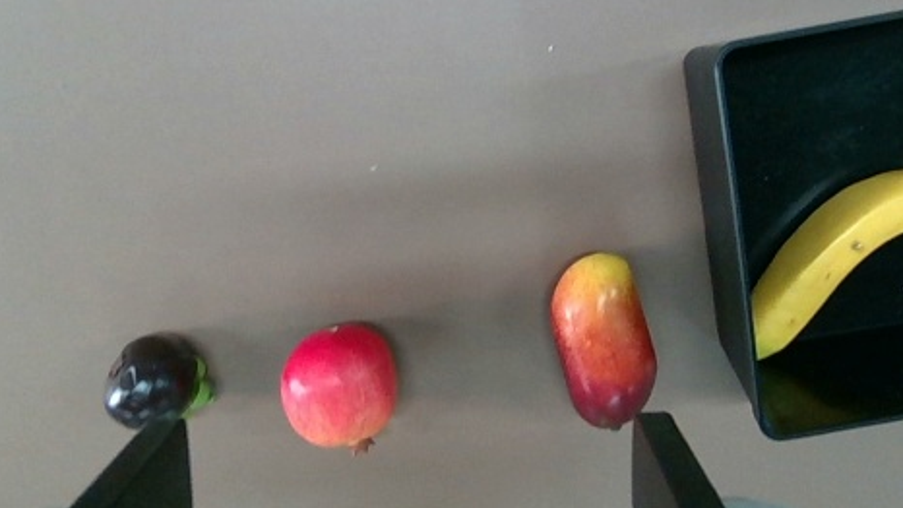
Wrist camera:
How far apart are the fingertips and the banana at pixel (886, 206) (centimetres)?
42.6 centimetres
